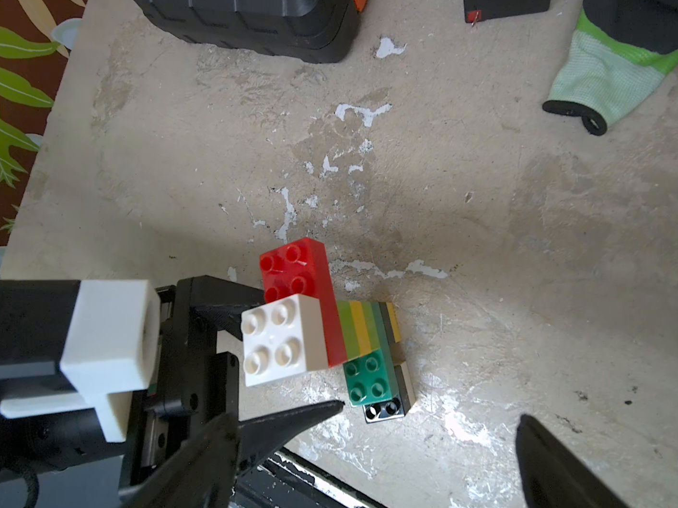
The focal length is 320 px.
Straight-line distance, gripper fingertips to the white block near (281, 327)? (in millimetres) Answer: 66 millimetres
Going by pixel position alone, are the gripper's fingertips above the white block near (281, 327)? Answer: no
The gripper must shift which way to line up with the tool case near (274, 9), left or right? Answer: left
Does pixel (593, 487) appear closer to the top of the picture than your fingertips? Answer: no
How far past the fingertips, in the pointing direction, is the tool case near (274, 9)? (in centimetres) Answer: 28 centimetres
